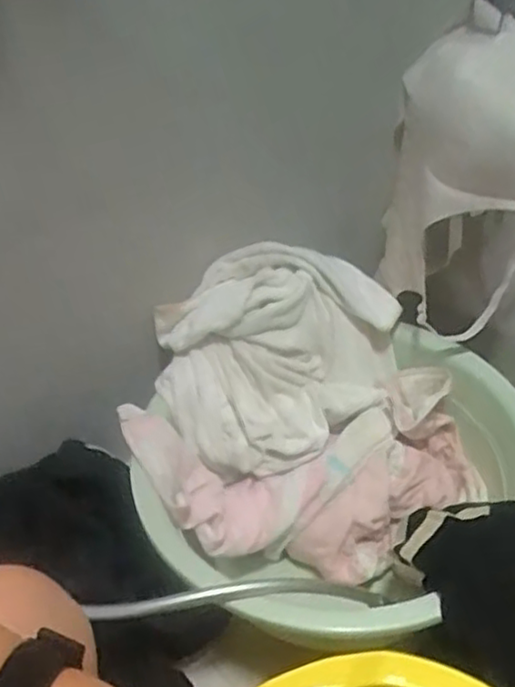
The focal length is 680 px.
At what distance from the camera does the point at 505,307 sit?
90.9 centimetres

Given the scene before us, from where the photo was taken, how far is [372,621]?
610mm

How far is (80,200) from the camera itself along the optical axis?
2.596 ft

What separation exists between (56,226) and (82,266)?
0.419 ft

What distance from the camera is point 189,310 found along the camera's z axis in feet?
2.973

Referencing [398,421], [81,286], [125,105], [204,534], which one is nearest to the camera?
[125,105]

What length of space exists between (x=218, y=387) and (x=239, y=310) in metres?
0.101

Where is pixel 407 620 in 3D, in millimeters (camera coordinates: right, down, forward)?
(134, 248, 611)

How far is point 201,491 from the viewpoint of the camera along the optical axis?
0.801 metres

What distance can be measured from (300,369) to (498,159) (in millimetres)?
361

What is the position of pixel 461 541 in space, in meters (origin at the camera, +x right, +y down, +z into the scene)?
(0.196, 0.190, 0.650)

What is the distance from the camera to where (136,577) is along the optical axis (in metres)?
0.716

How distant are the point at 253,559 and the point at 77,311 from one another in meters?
0.463

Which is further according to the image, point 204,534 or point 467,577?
point 204,534

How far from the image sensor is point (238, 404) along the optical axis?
0.848 metres

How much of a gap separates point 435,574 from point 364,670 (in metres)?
0.119

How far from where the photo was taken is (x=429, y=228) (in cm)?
77.5

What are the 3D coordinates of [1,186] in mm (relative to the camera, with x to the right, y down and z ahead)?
(-274, -168, 734)

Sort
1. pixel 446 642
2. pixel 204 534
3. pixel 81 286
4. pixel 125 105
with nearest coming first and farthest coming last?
pixel 125 105 → pixel 446 642 → pixel 204 534 → pixel 81 286

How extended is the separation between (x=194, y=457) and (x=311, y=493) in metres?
0.146

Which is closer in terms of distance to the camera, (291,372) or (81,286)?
(291,372)

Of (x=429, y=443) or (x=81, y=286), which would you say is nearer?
(x=429, y=443)

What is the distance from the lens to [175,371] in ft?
2.819
